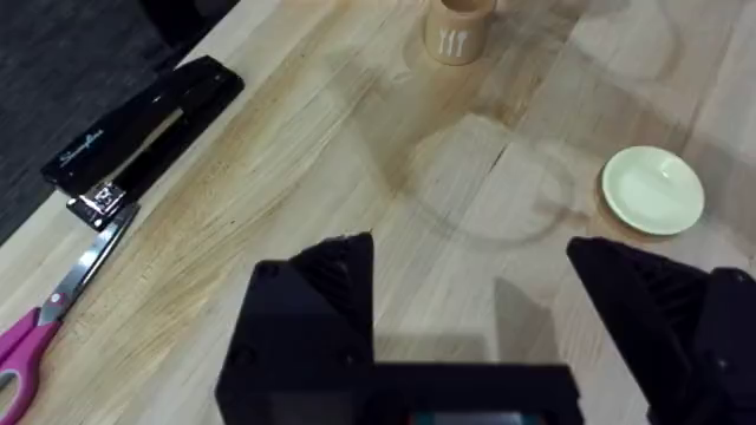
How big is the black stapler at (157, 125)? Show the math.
Real size ≈ 17.1 cm
Edges: (68, 202), (225, 67)
Apparent size = √((225 − 68)² + (202 − 67)²) = 207 px
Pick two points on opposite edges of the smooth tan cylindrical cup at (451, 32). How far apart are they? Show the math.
Real size ≈ 5.6 cm
Edges: (425, 32), (487, 32)
Apparent size = 487 − 425 = 62 px
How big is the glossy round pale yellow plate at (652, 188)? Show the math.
Real size ≈ 8.0 cm
Edges: (603, 190), (703, 190)
Apparent size = 703 − 603 = 100 px
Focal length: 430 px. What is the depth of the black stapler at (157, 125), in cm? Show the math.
Depth = focal length × real size / apparent size = 430 × 17.1 / 207 = 35.5 cm
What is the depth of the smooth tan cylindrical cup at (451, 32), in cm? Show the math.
Depth = focal length × real size / apparent size = 430 × 5.6 / 62 = 38.8 cm
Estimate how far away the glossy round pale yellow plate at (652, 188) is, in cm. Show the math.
Depth = focal length × real size / apparent size = 430 × 8.0 / 100 = 34.4 cm
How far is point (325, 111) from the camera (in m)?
0.402
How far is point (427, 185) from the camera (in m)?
0.371
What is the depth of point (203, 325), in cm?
33.0
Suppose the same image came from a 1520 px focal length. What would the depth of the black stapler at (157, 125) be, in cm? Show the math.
Depth = focal length × real size / apparent size = 1520 × 17.1 / 207 = 125.6 cm
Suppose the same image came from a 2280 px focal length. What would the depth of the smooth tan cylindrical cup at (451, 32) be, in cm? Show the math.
Depth = focal length × real size / apparent size = 2280 × 5.6 / 62 = 205.9 cm
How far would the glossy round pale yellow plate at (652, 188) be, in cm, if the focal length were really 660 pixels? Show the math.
Depth = focal length × real size / apparent size = 660 × 8.0 / 100 = 52.8 cm
